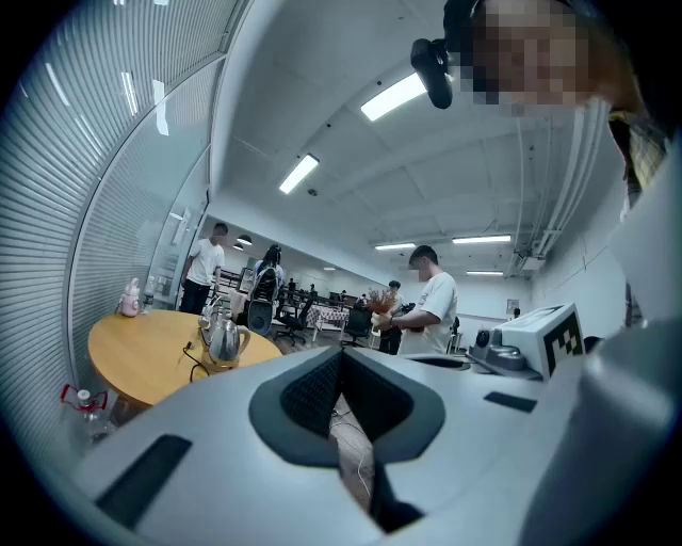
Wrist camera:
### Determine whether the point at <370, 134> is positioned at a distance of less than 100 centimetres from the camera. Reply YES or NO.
NO

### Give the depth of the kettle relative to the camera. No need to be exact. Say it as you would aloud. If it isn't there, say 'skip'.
fifty-two centimetres

